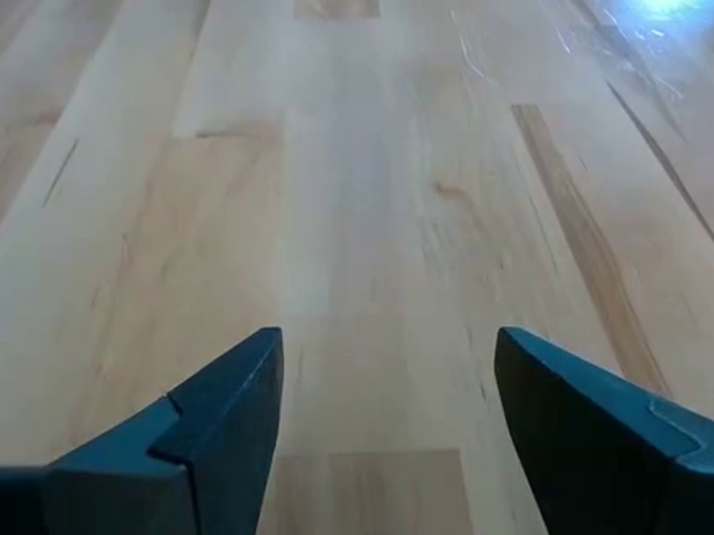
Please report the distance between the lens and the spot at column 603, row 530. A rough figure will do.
About 7 centimeters
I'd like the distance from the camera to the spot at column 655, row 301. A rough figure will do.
About 15 centimeters
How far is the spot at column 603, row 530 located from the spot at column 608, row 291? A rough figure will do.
About 9 centimeters
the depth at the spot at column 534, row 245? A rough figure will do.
About 16 centimeters
